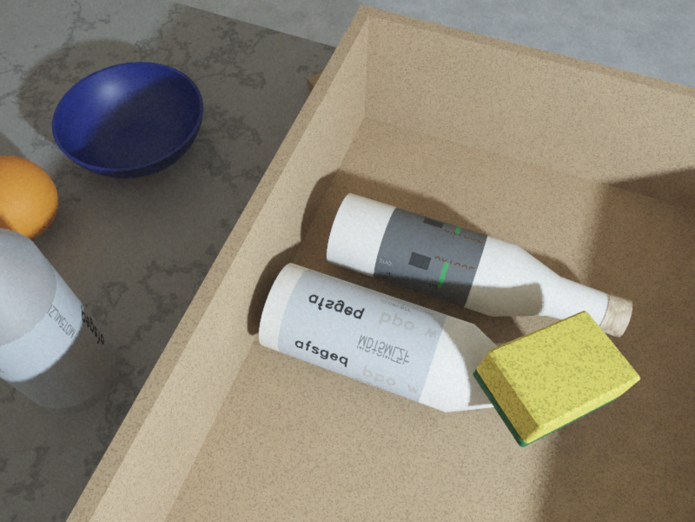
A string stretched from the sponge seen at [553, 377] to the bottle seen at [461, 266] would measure 11.1 cm.
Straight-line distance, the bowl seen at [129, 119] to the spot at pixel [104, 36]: 13.9 cm.
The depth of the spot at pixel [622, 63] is 154.4 cm.
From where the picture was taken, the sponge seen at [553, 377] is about 37.9 cm away.
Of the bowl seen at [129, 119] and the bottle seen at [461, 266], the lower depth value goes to the bottle.
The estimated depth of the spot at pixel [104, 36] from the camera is 67.1 cm.
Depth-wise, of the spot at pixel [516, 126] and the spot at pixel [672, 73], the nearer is the spot at pixel [516, 126].
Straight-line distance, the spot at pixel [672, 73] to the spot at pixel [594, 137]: 122.4 cm.
